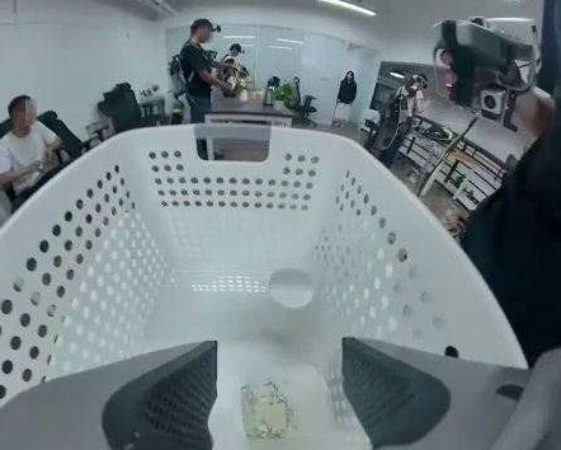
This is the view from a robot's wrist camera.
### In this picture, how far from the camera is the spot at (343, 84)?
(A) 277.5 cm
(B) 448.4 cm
(B)

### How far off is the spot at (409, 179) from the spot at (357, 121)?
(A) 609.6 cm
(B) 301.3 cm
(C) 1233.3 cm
(B)

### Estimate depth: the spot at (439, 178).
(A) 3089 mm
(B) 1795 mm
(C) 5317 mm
(A)

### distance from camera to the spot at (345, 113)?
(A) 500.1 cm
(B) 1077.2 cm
(A)

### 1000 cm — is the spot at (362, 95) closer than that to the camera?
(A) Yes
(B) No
(A)

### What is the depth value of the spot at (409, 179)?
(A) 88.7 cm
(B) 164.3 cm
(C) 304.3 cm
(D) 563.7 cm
(C)

